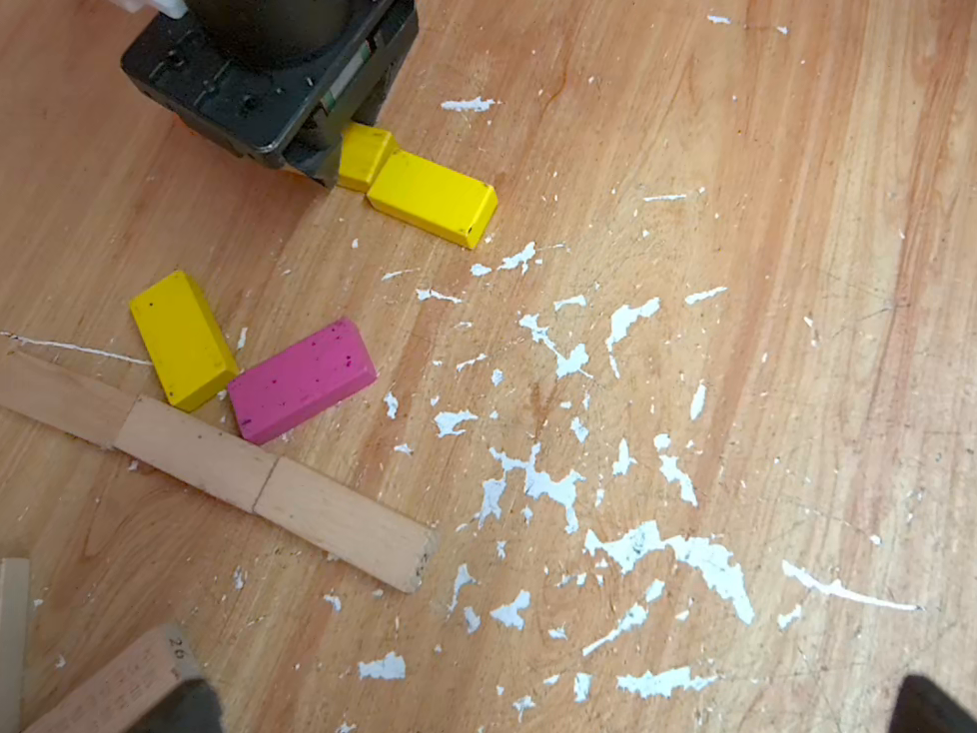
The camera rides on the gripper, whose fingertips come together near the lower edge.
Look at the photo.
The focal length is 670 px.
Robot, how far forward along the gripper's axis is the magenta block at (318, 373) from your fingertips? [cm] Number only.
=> 19.8
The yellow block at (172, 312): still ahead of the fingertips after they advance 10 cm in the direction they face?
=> Yes
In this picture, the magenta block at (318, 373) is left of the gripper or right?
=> left
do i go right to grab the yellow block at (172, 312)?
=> No
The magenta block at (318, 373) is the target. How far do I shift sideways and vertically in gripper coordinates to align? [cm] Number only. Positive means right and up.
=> -10.5, -6.3
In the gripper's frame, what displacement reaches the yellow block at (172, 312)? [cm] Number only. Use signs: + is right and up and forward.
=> -18.2, -4.9, 22.7
